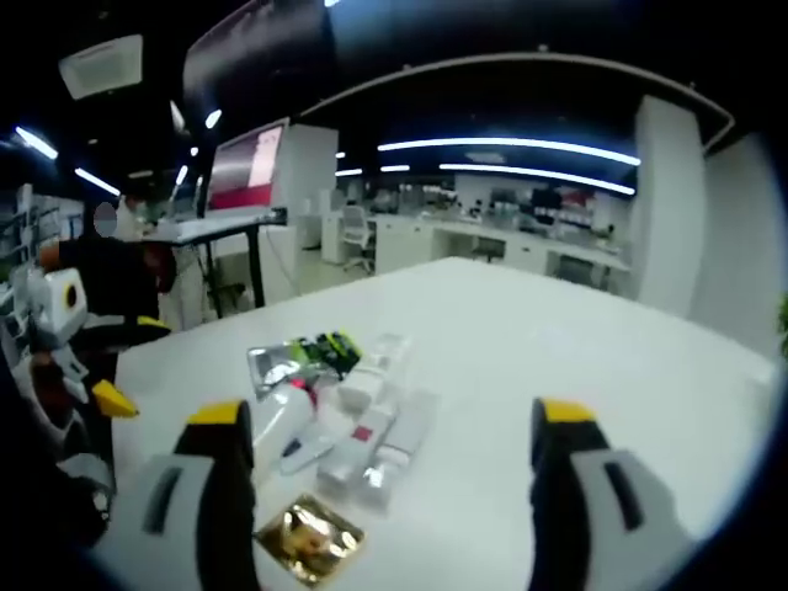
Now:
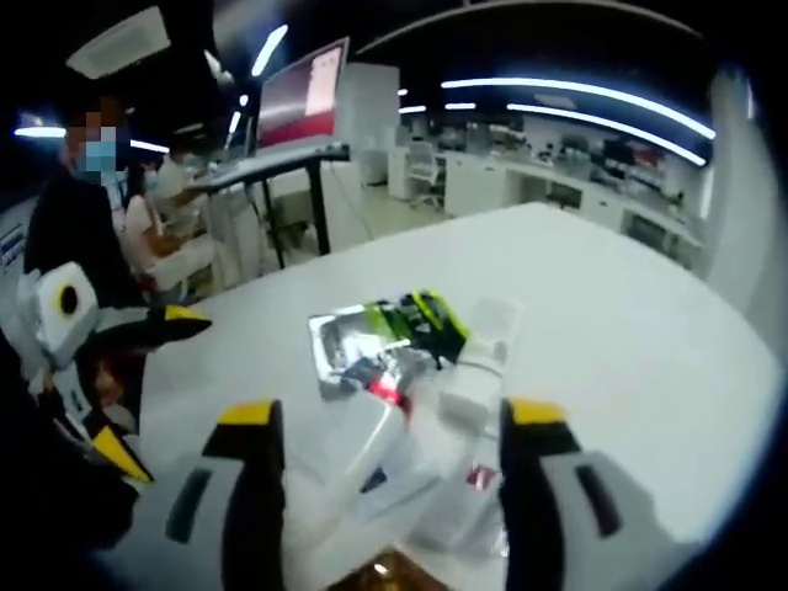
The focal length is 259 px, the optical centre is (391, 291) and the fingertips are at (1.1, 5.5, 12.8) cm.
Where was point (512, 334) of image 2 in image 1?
[399, 353]
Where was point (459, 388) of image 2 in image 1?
[350, 384]
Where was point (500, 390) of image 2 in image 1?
[383, 385]
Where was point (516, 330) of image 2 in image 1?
[403, 351]
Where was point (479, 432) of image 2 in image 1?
[363, 411]
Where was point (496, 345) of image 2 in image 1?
[381, 358]
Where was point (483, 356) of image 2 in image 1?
[370, 365]
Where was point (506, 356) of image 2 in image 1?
[389, 365]
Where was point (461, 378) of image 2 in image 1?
[352, 379]
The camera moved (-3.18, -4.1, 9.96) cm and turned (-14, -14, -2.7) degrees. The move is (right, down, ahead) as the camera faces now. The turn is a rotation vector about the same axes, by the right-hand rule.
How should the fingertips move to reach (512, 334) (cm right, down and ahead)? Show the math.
Same point in image 1: (399, 353)
Lens distortion: too large to triangulate
Estimated depth ≈ 23.9 cm
Right of the camera ≈ 12.3 cm
Down from the camera ≈ 4.3 cm
Offset = (right, down, depth) - fingertips = (12.3, 4.3, 23.9) - (1.1, 5.5, 12.8) = (11.2, -1.2, 11.1) cm
Would closing now pinch that exact spot? no
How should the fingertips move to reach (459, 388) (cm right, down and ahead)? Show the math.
Same point in image 1: (350, 384)
Lens distortion: small
Without the rotation = (350, 384) rotated by (14, 14, 2.7) degrees = (412, 316)
Disparity in y = 316 - 388 = -72 px
Pixels from centre = 316 - 291 = 25 px
Depth = (focal length · move down - pixels from centre · move ahead) / disparity = (259 · (-4.1) - 25 · 9.96) / (-72) = (-1061.9 - 249) / (-72) = -1310.9 / (-72) = 18.2 cm
Right of the camera ≈ 5.2 cm
Down from the camera ≈ 7.4 cm
Offset = (right, down, depth) - fingertips = (5.2, 7.4, 18.2) - (1.1, 5.5, 12.8) = (4.1, 1.9, 5.4) cm
Would closing now pinch that exact spot? no
